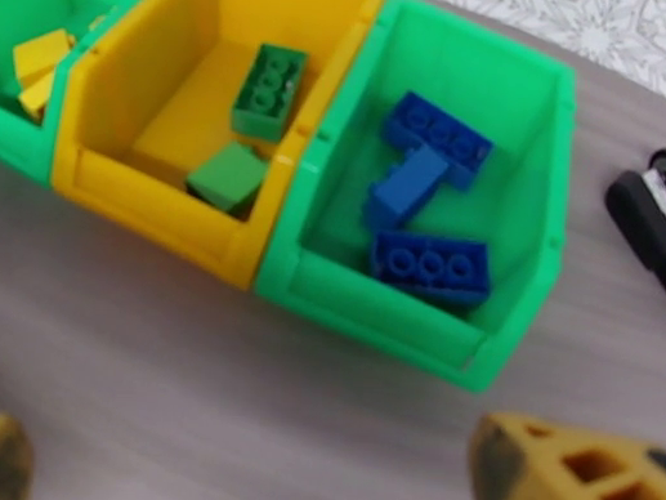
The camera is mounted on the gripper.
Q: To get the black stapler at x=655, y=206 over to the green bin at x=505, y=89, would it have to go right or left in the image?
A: Left
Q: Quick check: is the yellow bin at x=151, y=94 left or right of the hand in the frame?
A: Left
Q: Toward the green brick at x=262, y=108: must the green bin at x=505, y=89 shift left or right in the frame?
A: Left
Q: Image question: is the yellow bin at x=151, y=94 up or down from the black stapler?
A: Up
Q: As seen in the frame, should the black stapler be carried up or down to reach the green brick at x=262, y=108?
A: Up
